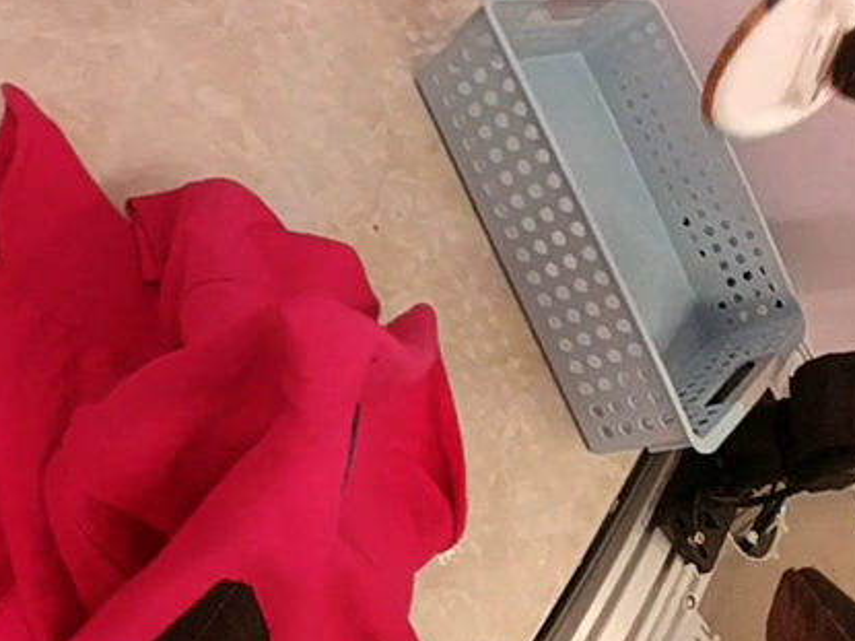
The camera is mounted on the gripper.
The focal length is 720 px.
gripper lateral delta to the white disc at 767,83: right by 4.1 centimetres
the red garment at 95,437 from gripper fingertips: 14.3 centimetres
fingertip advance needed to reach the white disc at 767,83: 4.6 centimetres
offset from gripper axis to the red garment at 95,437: left by 11.6 centimetres, down by 3.6 centimetres
